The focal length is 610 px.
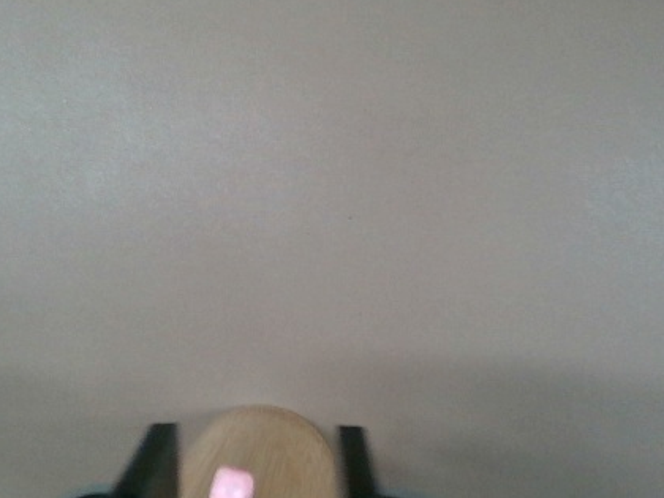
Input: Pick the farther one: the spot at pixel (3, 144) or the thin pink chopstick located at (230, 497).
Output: The spot at pixel (3, 144).
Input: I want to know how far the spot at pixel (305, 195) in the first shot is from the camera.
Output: 317 millimeters.
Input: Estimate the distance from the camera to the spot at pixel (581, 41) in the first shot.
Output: 317 millimeters.
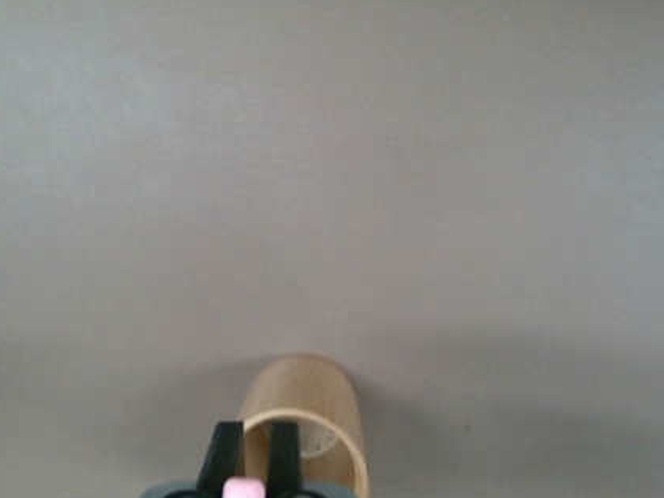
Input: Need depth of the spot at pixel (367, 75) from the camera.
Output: 431 millimeters.
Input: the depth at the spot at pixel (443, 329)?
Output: 446 millimeters.
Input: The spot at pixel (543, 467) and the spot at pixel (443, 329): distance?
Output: 126 millimeters.
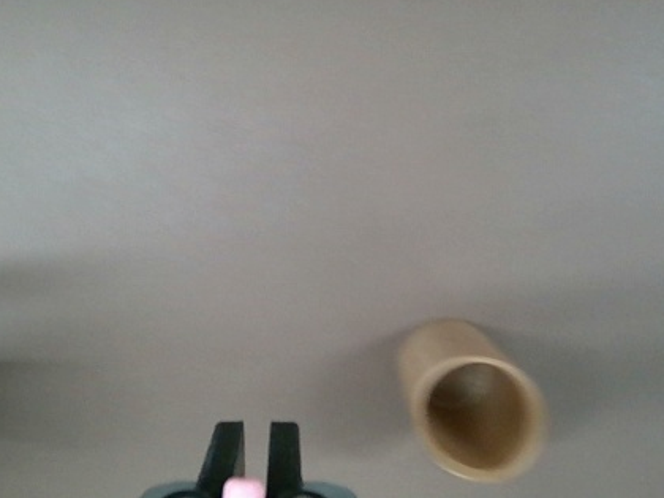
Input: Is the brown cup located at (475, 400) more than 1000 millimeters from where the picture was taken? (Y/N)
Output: N.
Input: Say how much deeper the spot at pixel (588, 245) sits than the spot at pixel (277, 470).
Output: 371 millimeters.
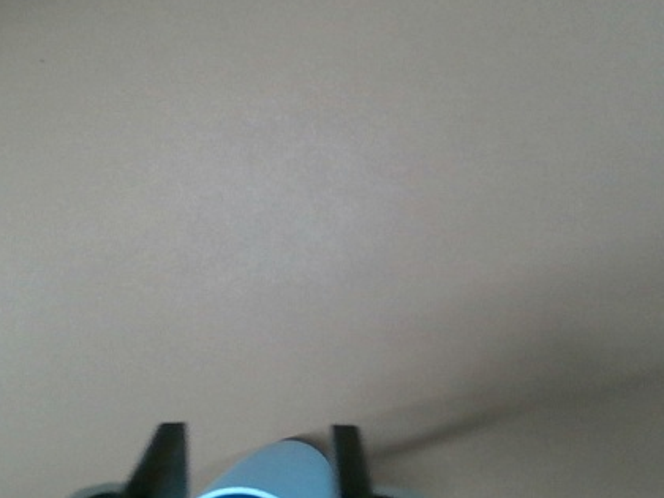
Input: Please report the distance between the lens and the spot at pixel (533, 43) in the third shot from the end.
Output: 430 millimeters.
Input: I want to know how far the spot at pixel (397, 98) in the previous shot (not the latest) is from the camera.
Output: 497 millimeters.
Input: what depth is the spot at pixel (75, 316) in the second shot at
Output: 444 millimeters.
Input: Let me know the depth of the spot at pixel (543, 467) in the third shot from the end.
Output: 456 millimeters.
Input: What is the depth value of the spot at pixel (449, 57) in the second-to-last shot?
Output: 493 millimeters.
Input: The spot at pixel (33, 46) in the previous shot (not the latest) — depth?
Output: 499 millimeters.
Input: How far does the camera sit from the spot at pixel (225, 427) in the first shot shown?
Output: 288 millimeters.
